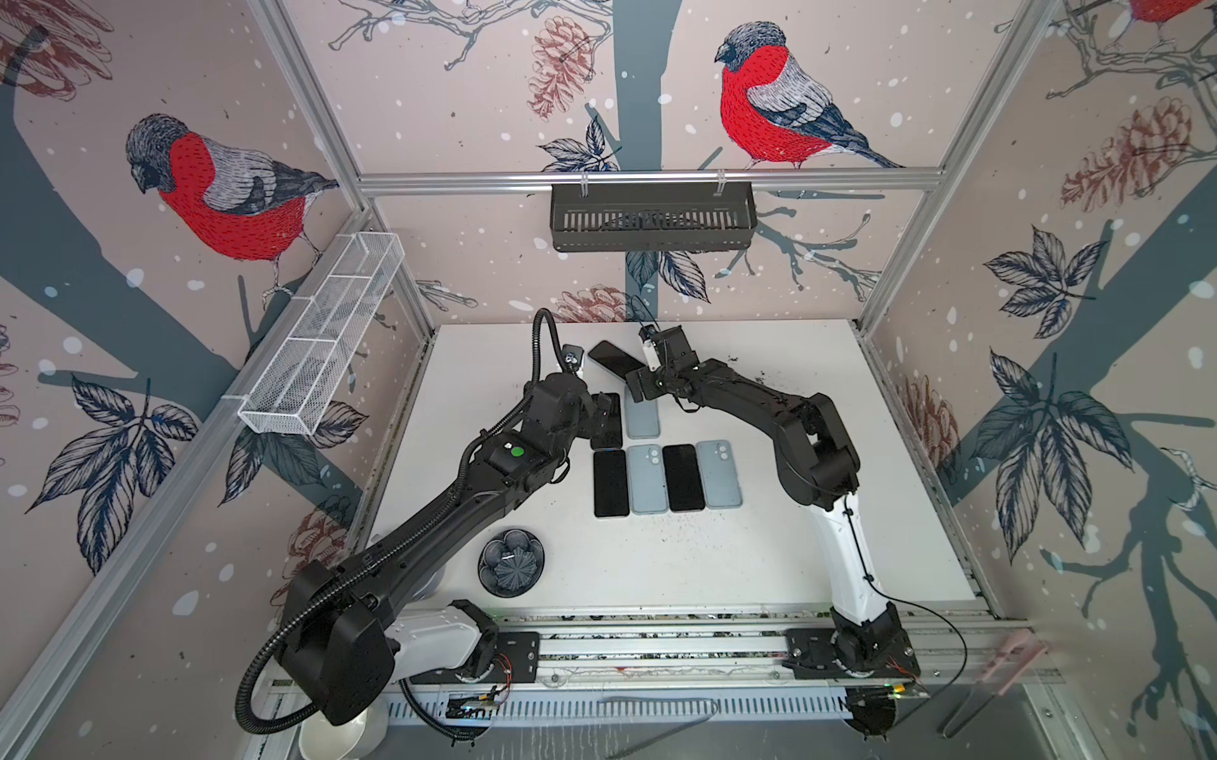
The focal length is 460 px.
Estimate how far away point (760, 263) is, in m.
1.164
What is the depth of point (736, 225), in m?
0.970
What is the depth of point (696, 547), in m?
0.872
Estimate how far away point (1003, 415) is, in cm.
81.3
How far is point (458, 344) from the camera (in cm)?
124.2
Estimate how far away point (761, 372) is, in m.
1.149
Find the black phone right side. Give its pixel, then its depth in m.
(681, 467), 0.969 m
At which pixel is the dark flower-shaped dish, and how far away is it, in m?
(510, 563), 0.837 m
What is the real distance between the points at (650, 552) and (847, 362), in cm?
70.5
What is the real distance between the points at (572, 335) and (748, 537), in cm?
68.1
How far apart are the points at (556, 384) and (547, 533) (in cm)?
41.9
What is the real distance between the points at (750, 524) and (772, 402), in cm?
36.3
